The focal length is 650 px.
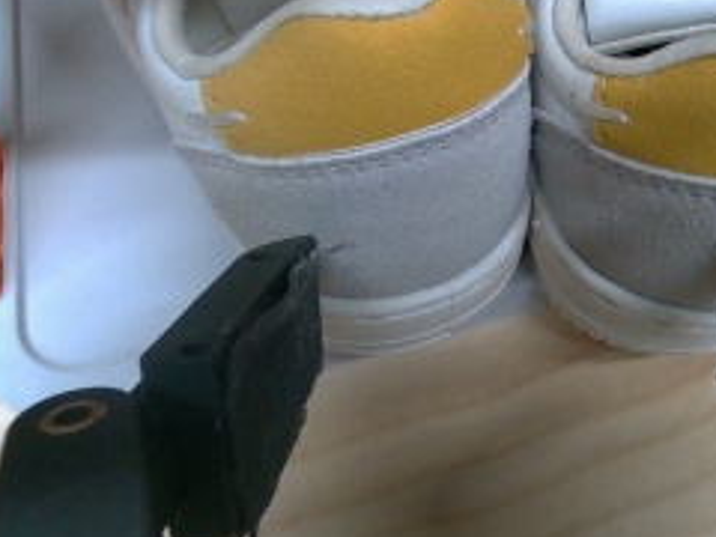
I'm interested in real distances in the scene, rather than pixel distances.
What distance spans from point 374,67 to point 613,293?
0.059m

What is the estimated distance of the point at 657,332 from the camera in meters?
0.111

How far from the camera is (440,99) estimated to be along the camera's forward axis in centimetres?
8.3

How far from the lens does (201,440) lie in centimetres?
7.0

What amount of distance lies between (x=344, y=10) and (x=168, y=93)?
0.088 feet

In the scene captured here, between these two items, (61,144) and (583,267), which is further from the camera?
(61,144)

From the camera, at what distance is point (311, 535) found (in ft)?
0.424

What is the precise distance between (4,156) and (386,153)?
0.378 feet

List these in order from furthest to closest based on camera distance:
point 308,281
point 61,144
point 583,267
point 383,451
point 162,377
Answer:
1. point 61,144
2. point 383,451
3. point 583,267
4. point 308,281
5. point 162,377

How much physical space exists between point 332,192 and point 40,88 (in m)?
0.120

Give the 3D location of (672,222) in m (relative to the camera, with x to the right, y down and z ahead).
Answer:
(0.046, -0.007, 0.089)

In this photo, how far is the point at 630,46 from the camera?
8.7cm

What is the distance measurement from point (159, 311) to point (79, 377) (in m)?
0.019

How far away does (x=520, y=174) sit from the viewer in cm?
9.9

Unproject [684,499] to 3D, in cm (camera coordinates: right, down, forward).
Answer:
(6.7, 4.7, 12.5)

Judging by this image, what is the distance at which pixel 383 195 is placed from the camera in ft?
0.297

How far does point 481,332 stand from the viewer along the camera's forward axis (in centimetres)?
14.5

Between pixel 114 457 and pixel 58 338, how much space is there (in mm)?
92

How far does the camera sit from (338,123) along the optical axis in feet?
0.275

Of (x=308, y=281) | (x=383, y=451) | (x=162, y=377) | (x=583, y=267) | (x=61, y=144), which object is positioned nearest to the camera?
(x=162, y=377)

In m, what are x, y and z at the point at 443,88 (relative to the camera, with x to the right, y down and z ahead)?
(0.011, -0.023, 0.082)

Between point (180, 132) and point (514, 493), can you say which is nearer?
point (180, 132)

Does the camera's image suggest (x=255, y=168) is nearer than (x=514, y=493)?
Yes
